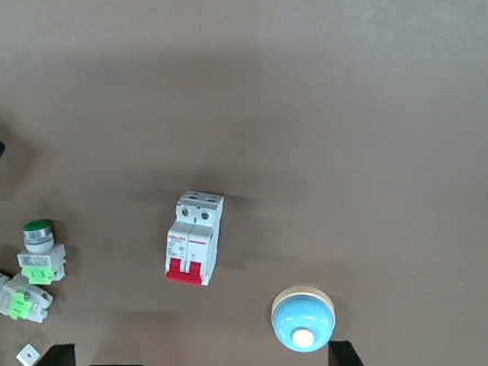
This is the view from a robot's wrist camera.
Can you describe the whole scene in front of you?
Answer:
I'm looking at a plain grey-brown surface with a few small items spread across its lower half. Near the middle is a white circuit breaker with red switches, to its right is a light blue dome with a white knob and a cream rim, and at the left are white and bright green electrical parts, one topped with a green button. Black gripper tips and a small white square piece show along the bottom edge.
How broad is the blue dome button near [302, 321], in centimeters? Tell me briefly.
Answer:
Probably around 6.2 centimetres.
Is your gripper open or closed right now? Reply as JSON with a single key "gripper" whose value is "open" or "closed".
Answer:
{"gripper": "open"}
